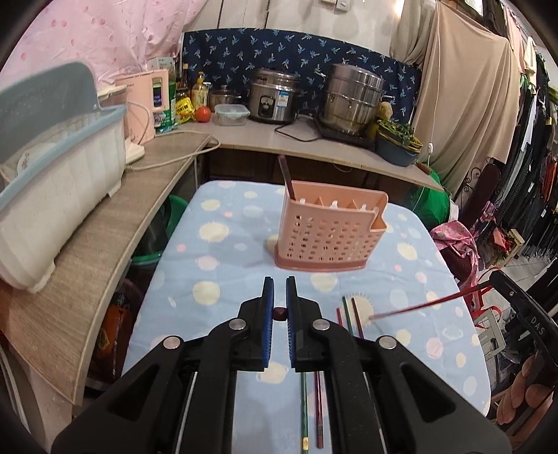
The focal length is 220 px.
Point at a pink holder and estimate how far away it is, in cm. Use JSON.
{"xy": [328, 231], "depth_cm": 32.4}
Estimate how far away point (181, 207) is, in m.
0.731
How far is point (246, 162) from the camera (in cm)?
86.5
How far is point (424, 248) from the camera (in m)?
0.483
